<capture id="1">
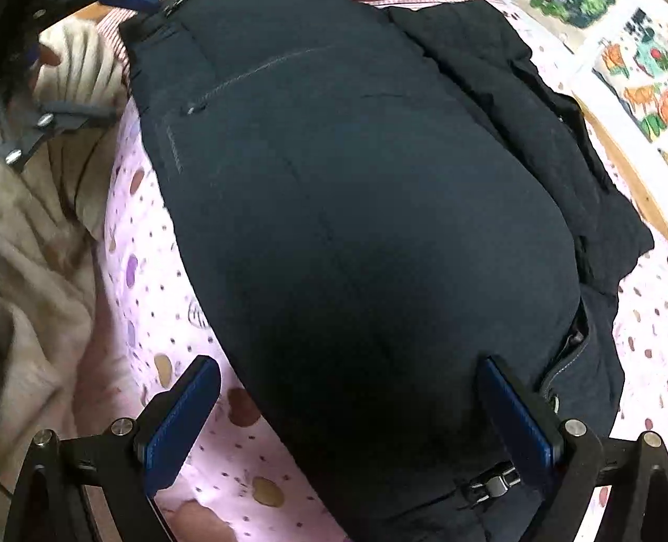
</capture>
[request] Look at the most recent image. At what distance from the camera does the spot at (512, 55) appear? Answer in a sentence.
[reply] It's 15.2 in away.
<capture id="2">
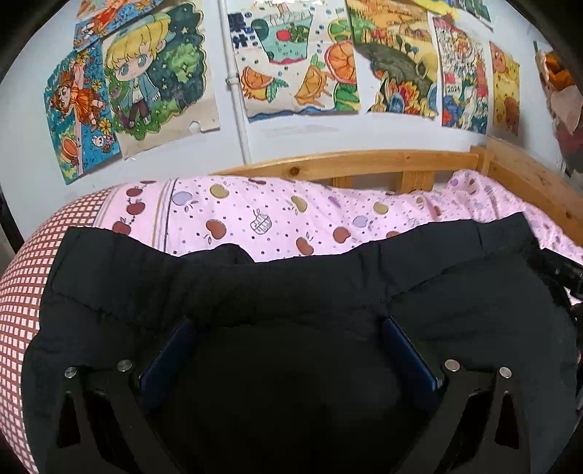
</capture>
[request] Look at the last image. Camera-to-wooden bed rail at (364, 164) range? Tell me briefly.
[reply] Maybe 17.7 in.
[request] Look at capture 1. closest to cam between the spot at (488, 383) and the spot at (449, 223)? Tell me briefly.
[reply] The spot at (488, 383), I think.
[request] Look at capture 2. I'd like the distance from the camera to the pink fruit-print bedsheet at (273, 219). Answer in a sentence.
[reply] That's 8.6 in.
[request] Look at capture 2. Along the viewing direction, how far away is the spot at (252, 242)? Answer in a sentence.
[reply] It's 7.8 in away.
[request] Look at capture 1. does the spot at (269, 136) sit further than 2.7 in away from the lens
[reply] yes
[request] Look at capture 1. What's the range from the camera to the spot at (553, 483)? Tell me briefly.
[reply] Roughly 1.9 in from the viewpoint.
